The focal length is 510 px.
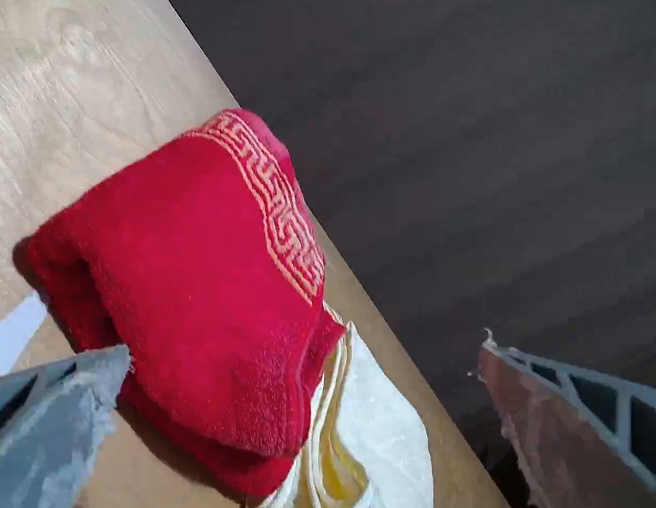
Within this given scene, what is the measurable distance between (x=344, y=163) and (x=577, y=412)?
1.050 meters

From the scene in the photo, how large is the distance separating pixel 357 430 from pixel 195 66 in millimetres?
333

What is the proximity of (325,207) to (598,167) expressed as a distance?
1.981 feet

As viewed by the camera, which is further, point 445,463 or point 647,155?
point 647,155

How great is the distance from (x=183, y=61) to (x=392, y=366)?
39.2 centimetres

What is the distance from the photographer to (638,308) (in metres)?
1.259

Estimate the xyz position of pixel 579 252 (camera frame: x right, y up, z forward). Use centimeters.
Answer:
(59.0, -0.1, 118.0)

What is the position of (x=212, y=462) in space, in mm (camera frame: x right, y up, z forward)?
(-54, -98, 239)

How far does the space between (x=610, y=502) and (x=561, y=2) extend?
105.8 cm

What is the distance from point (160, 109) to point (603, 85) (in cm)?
95.0

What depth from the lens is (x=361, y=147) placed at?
3.566 feet

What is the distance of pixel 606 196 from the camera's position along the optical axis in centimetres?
110.4

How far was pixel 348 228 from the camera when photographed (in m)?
1.188

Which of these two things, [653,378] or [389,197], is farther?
[653,378]

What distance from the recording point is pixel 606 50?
94.4 cm

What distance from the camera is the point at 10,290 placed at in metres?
0.193

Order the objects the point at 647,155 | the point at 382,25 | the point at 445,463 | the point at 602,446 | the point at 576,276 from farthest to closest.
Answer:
the point at 576,276, the point at 647,155, the point at 382,25, the point at 445,463, the point at 602,446

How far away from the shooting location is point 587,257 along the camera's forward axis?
3.897 feet

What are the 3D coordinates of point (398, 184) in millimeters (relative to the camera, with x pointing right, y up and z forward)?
(157, 151, 1124)

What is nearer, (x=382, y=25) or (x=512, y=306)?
(x=382, y=25)

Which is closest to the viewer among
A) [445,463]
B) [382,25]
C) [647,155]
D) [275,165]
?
[275,165]

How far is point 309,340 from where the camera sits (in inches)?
11.92

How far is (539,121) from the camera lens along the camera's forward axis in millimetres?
1026
